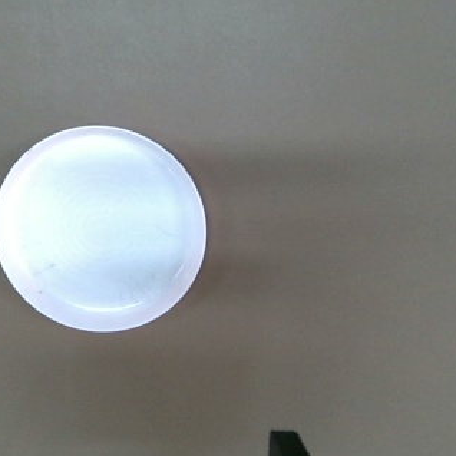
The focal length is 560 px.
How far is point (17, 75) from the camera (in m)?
0.466
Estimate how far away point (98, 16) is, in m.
0.450
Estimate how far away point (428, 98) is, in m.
0.455
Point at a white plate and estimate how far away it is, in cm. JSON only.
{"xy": [98, 224], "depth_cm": 49.5}
